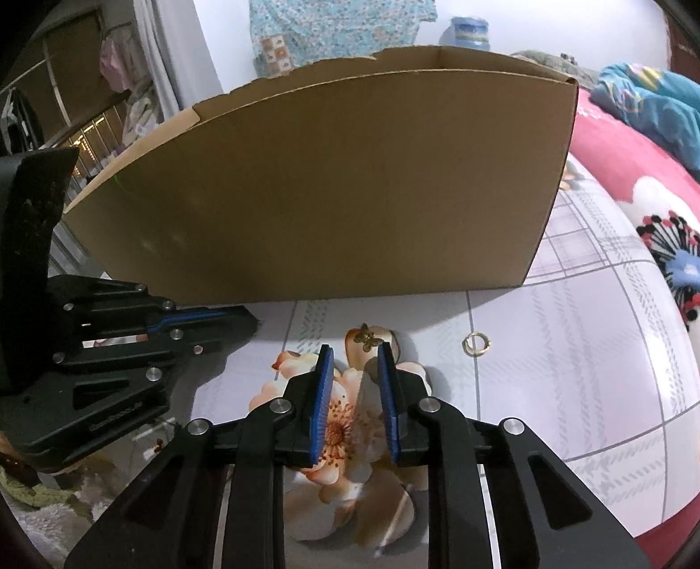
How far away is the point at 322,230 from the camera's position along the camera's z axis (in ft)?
0.374

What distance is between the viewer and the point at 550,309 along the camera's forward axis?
0.118m

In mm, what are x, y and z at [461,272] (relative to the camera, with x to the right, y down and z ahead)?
(56, -6, 129)

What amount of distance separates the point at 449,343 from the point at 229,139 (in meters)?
0.130

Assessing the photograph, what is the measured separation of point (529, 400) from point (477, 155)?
0.105 m

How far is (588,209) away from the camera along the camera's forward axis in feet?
0.454

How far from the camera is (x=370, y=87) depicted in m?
0.064

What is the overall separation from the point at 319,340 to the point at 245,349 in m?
0.046

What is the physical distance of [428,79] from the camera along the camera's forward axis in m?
0.060

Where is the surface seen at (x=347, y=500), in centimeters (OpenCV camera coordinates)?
(-0.2, 9.1, 8.9)

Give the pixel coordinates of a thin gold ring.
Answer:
(475, 343)

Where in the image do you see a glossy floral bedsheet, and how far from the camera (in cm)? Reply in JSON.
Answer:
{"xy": [573, 350], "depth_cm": 9.9}

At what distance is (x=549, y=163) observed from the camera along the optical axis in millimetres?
74

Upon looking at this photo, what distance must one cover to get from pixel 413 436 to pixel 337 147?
0.092 metres

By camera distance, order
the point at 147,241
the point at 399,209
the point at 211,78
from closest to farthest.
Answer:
the point at 399,209, the point at 147,241, the point at 211,78

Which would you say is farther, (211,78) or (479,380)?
(211,78)

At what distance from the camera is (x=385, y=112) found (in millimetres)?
70

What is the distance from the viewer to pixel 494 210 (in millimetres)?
96

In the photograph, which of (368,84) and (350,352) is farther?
(350,352)

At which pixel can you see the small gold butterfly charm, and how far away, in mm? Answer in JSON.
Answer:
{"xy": [366, 338], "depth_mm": 139}
